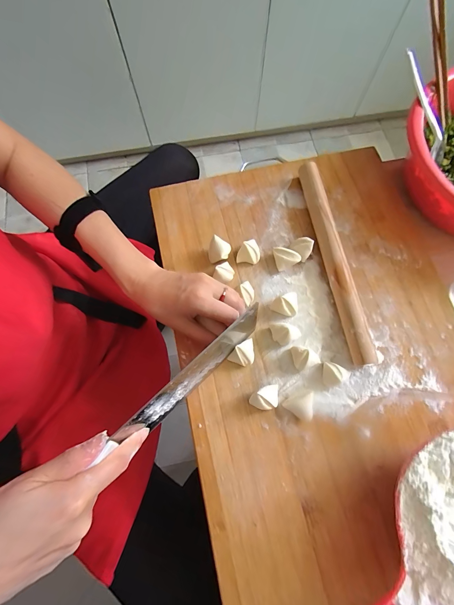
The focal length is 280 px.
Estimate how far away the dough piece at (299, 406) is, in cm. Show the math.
Endpoints: (281, 405), (313, 405)
True size ≈ 3.5 cm
Size in pixels = 313 - 281 = 32 px
Depth = focal length * true size / size in pixels = 280 * 3.5 / 32 = 30.6 cm
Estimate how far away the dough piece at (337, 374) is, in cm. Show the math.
Endpoints: (322, 374), (349, 374)
True size ≈ 3.1 cm
Size in pixels = 349 - 322 = 27 px
Depth = focal length * true size / size in pixels = 280 * 3.1 / 27 = 32.1 cm
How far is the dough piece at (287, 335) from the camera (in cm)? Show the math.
Endpoints: (270, 333), (301, 333)
True size ≈ 3.5 cm
Size in pixels = 301 - 270 = 31 px
Depth = focal length * true size / size in pixels = 280 * 3.5 / 31 = 31.6 cm
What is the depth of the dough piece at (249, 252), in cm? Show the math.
Endpoints: (252, 239), (252, 265)
True size ≈ 3.3 cm
Size in pixels = 265 - 239 = 26 px
Depth = focal length * true size / size in pixels = 280 * 3.3 / 26 = 35.5 cm
